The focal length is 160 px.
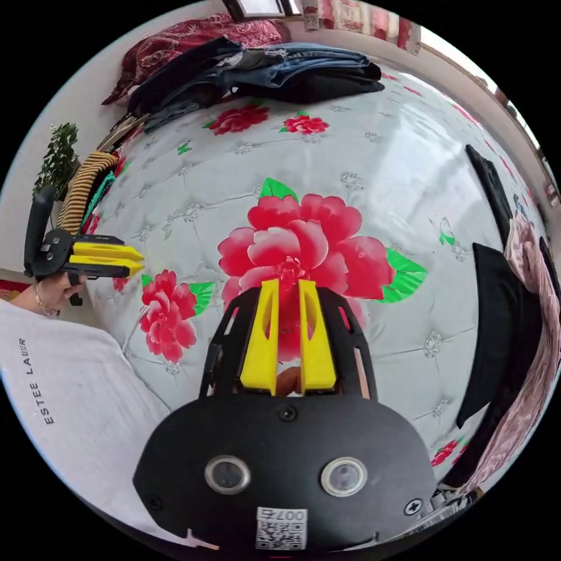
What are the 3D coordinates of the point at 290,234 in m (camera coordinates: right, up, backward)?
(0.011, 0.064, -0.193)

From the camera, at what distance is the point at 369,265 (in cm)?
17.4

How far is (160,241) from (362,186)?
325mm

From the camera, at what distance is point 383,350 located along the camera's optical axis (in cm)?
16.1

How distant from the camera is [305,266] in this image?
0.186 meters

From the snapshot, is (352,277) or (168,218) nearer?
(352,277)

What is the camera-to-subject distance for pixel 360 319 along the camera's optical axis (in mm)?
169

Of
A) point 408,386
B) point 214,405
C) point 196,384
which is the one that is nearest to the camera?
point 214,405

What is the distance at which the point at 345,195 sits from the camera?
0.190 meters

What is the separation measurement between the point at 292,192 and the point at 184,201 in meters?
0.181

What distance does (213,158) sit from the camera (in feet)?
0.765

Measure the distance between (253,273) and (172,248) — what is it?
0.485ft

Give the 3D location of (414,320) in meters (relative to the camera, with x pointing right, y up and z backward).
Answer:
(0.160, -0.039, -0.158)

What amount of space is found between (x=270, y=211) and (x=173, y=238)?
16.2 centimetres

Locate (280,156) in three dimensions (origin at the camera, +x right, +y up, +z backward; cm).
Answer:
(-0.2, 20.6, -21.2)

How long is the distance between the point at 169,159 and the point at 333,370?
18.81 inches

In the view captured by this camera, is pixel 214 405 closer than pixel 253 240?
Yes

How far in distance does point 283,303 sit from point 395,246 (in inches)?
6.12

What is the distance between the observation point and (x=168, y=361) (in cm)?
20.5

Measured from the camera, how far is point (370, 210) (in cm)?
18.3

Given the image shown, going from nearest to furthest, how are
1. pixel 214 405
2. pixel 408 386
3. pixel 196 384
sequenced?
pixel 214 405, pixel 408 386, pixel 196 384

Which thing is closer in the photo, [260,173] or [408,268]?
[408,268]

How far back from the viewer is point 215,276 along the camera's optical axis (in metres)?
0.203
